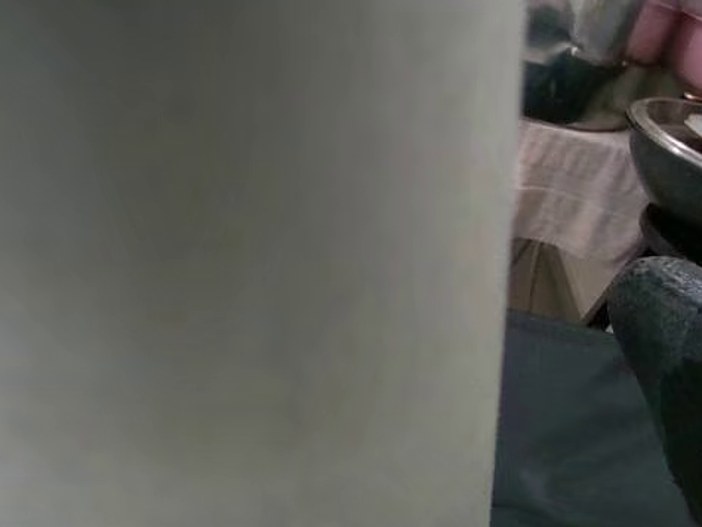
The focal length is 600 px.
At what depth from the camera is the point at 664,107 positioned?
0.800m

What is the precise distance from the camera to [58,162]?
64mm

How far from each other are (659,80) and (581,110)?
0.138 m

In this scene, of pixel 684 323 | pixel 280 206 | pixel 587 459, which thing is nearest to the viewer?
pixel 280 206

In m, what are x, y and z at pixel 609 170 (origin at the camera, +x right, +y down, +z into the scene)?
(0.400, -0.143, 0.907)

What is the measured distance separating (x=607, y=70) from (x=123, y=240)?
3.170 ft

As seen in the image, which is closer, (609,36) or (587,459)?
(587,459)

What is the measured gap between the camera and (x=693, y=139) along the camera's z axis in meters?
0.759

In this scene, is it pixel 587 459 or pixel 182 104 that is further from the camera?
pixel 587 459

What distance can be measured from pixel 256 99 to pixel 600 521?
34.0 centimetres

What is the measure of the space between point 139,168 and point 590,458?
365 millimetres

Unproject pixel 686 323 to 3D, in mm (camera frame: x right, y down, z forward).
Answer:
(44, 8, 77)

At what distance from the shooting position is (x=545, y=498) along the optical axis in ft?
1.098

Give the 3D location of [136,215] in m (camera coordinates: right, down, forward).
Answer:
(-0.023, -0.005, 0.065)

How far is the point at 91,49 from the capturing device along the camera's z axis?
0.061 meters

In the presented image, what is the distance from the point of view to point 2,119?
6.3cm

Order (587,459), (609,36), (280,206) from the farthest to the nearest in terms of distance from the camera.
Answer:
(609,36)
(587,459)
(280,206)

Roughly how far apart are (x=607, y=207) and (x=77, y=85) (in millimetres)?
978

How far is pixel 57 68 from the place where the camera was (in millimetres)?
61

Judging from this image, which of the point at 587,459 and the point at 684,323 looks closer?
the point at 684,323

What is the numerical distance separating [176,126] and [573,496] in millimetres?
342

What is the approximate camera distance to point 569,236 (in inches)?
38.38

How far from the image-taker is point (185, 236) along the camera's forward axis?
67mm
